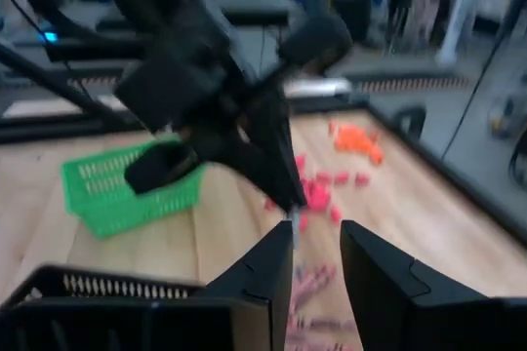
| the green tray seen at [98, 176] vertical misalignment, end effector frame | down by 9.2 cm |
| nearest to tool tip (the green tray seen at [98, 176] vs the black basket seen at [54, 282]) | the black basket |
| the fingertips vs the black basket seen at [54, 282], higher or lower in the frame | higher |
